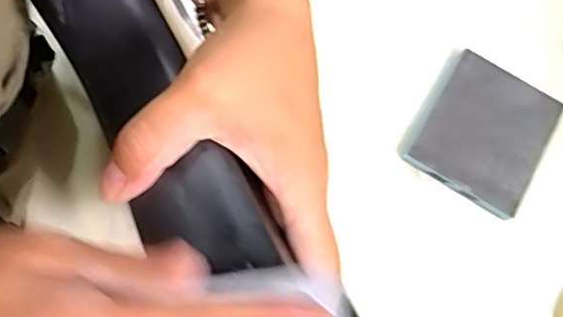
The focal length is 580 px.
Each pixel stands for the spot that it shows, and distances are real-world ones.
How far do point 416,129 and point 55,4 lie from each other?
0.355 m

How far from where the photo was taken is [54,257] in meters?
0.175

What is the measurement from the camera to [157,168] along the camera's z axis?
197 mm

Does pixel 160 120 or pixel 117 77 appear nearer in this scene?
pixel 160 120

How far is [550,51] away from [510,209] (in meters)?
0.175

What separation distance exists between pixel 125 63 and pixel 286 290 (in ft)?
0.354

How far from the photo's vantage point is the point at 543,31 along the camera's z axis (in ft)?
1.912

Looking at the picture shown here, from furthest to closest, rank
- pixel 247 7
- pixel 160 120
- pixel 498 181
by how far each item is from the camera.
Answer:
1. pixel 498 181
2. pixel 247 7
3. pixel 160 120

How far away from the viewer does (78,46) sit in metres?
0.221

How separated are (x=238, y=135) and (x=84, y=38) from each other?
75 millimetres

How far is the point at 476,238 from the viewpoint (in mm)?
507

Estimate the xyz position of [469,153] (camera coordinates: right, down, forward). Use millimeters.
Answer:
(149, -5, 500)

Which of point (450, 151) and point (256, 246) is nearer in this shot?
point (256, 246)

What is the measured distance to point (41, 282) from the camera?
0.551 ft

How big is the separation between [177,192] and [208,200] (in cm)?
1.2

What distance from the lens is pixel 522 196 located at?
50.9 centimetres

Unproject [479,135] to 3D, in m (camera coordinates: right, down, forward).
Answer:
(0.158, -0.019, 0.504)

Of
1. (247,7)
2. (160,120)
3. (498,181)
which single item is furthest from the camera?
(498,181)

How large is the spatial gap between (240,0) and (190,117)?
6.0 cm

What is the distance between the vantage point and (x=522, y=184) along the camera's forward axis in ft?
1.662

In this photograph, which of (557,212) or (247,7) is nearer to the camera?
(247,7)

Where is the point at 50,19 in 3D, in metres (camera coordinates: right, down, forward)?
(-0.093, -0.056, 0.220)

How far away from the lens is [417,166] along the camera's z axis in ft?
1.658
